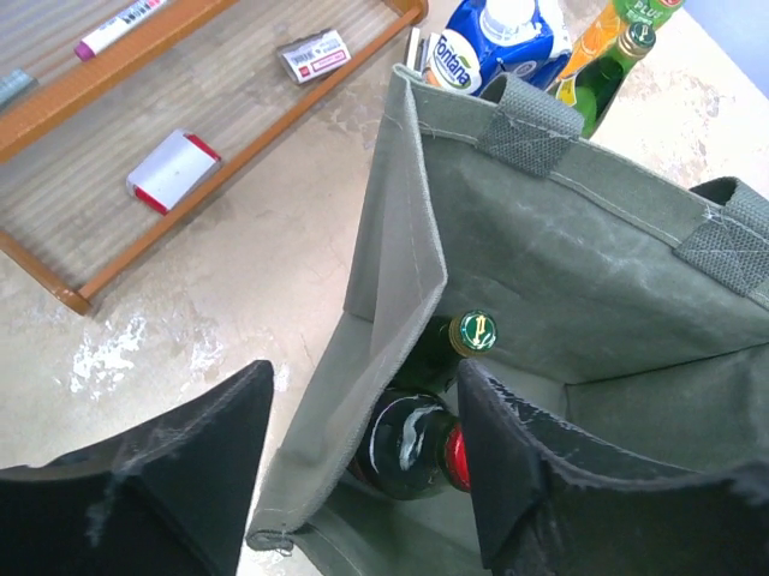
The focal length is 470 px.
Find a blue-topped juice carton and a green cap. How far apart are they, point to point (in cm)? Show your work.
Blue-topped juice carton: pixel (493, 36), depth ≈ 28.8 cm
Green cap: pixel (474, 330), depth ≈ 27.6 cm
Gap across the image ≈ 18.2 cm
Depth gap = 28.8 - 27.6 = 1.2 cm
Straight-line distance = sqrt(gap across the image^2 + depth gap^2) = sqrt(18.2^2 + 1.2^2) = 18.2 cm
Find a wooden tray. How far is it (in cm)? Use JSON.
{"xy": [207, 75], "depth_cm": 48.8}
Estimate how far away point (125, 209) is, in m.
0.433
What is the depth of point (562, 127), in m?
0.217
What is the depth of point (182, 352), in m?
0.413
